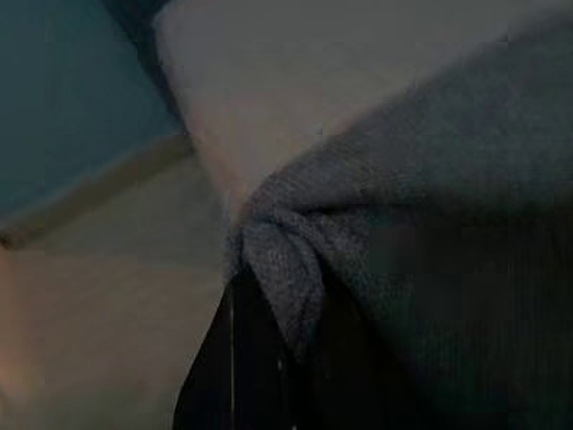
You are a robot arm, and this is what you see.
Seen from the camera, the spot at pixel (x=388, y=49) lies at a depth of 0.526 metres.
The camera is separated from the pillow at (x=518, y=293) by 0.095 metres.
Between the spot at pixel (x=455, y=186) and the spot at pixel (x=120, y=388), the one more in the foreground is the spot at pixel (x=455, y=186).
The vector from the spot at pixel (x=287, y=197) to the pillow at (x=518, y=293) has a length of 0.039 metres.
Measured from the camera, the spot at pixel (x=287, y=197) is 0.093 metres away.
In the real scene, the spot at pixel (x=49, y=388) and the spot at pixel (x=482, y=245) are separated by 0.909 metres, point to point.
